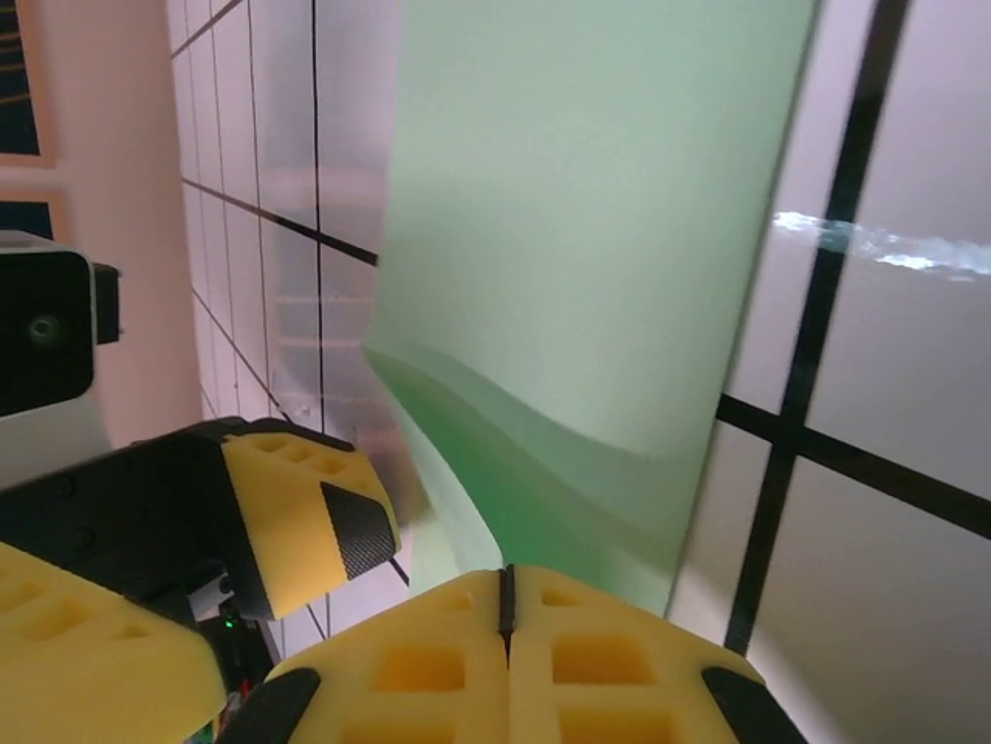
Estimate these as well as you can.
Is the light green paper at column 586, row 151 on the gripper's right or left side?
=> right
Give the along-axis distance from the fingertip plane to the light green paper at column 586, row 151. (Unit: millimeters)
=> approximately 44 millimeters
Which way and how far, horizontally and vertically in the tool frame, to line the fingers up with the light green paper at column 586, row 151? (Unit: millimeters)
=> right by 13 millimeters; up by 60 millimeters
